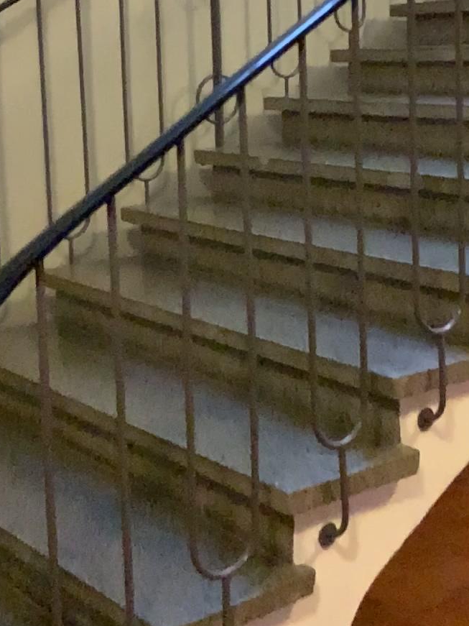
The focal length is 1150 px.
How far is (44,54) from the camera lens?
3710mm

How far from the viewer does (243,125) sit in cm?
405

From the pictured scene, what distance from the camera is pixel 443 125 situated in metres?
3.07

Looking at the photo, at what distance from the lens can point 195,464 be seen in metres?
2.46

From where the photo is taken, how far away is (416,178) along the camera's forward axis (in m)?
2.96

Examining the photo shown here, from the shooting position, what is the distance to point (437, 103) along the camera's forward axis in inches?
124

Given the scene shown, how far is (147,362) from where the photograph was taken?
303 centimetres

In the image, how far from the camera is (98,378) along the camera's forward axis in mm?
3054

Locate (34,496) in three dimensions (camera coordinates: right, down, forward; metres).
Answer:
(-0.44, 0.40, 2.60)

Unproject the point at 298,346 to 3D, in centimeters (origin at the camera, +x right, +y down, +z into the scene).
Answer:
(16, 8, 285)

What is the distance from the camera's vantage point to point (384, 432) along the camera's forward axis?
8.08 ft
